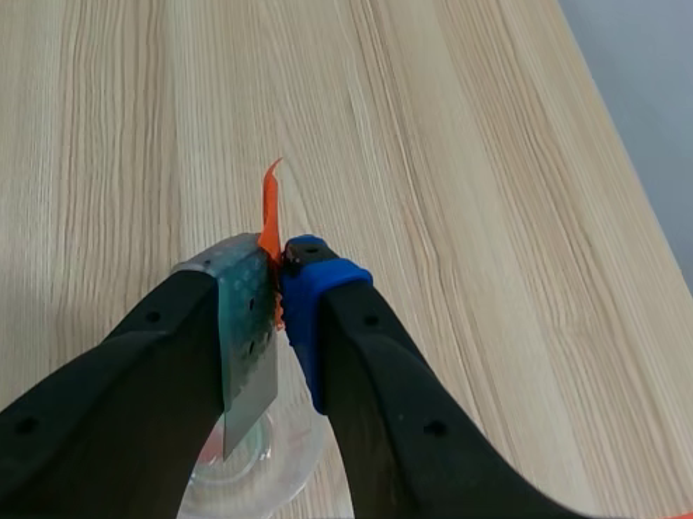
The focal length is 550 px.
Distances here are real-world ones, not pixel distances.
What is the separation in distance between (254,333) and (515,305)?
0.32 meters

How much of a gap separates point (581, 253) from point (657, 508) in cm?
18.7

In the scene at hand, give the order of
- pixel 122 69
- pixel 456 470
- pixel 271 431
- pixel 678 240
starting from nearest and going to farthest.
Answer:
pixel 456 470 < pixel 271 431 < pixel 122 69 < pixel 678 240

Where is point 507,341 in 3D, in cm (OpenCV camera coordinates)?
(11.4, 5.8, 39.5)

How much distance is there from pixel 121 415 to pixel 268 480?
0.882 ft

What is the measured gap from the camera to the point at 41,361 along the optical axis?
31.5 cm

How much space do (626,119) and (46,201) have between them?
2.518 feet

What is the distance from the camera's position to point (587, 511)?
14.11 inches

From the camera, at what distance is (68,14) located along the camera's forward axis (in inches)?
16.48

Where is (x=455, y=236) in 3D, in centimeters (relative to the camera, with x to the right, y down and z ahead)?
(8.2, -1.8, 42.1)

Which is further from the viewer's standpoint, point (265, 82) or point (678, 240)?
point (678, 240)

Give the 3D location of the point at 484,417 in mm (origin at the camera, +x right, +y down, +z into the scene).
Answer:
(91, 104, 368)

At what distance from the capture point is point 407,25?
0.51 metres

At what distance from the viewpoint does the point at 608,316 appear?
425mm

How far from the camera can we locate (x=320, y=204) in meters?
0.41

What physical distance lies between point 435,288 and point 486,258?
5.1 centimetres

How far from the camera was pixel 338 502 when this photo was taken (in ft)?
1.06

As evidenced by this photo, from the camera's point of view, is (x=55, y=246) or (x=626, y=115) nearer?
(x=55, y=246)

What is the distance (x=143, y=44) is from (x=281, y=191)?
0.17m

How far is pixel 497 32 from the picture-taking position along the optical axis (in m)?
0.53

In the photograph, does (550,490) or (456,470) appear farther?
(550,490)

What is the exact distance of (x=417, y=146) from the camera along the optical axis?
448 millimetres

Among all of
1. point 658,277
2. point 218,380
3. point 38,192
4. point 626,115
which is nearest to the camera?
point 218,380
